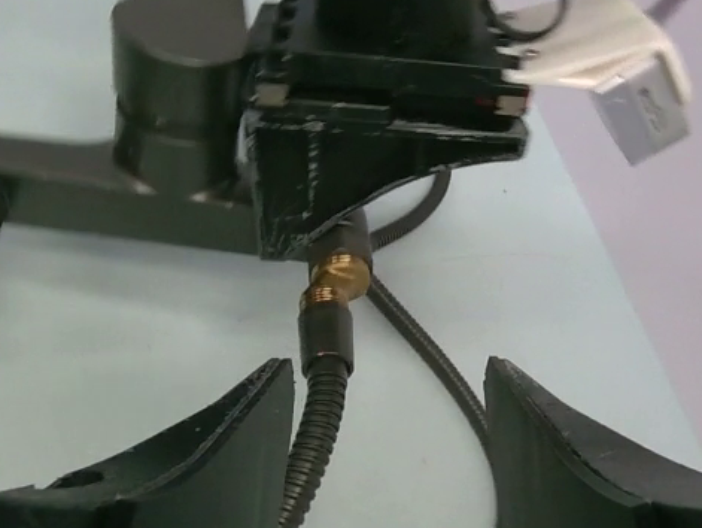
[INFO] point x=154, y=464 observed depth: 8.2 centimetres
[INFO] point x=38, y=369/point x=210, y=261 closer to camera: point x=38, y=369
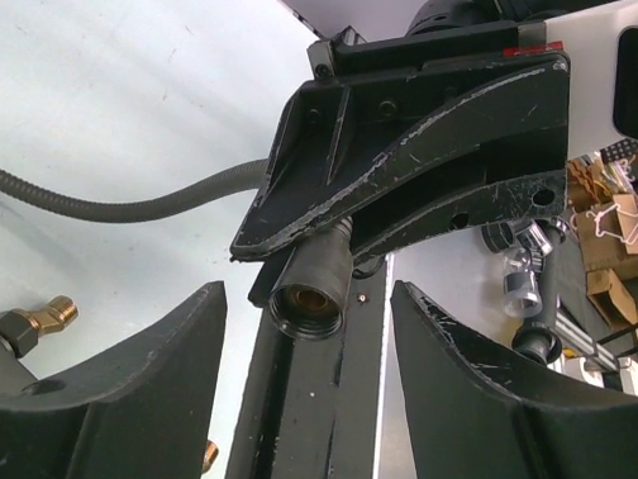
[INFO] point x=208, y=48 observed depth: 54.3 centimetres
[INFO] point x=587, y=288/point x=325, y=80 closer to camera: point x=325, y=80
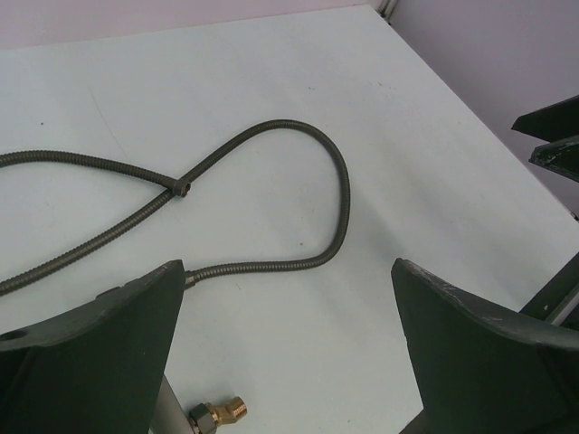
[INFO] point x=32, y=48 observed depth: 51.7 centimetres
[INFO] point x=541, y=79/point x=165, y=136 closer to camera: point x=165, y=136
